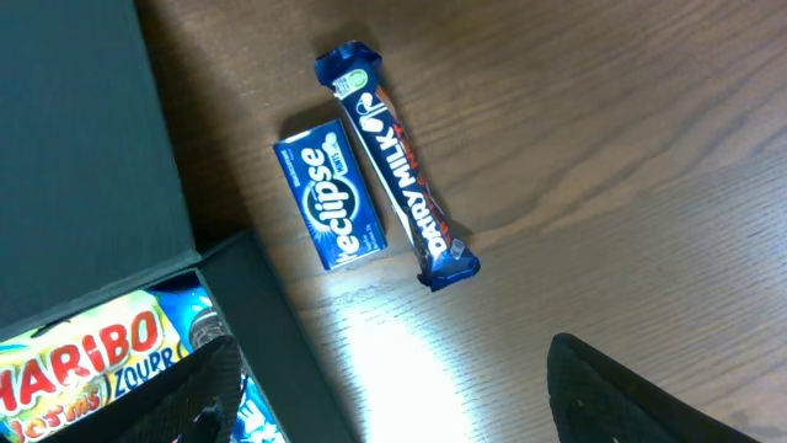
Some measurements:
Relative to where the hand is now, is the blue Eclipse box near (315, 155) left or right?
Left
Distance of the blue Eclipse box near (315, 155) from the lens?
~21.5 cm
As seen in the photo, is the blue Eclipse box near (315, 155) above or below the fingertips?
Above
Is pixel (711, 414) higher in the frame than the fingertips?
No
